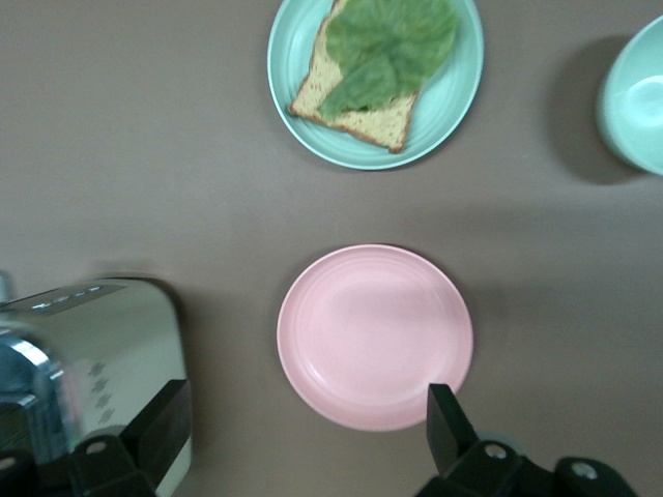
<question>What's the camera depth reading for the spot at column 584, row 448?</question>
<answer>16.6 in</answer>
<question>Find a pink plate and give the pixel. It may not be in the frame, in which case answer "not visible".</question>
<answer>column 375, row 337</answer>
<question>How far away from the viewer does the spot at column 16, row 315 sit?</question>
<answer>12.1 in</answer>
